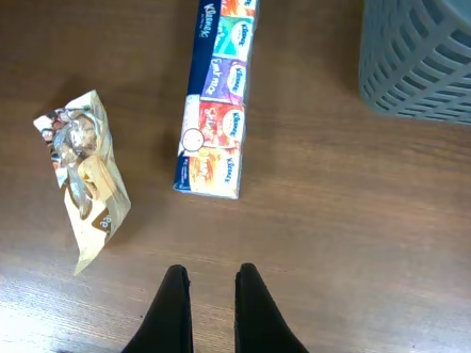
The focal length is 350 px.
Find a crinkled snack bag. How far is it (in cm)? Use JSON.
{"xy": [85, 177], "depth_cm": 40.5}
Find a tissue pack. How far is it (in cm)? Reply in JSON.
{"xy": [221, 86], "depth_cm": 41.0}
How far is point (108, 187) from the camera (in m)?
0.40
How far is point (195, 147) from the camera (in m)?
0.40
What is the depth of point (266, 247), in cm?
43.7
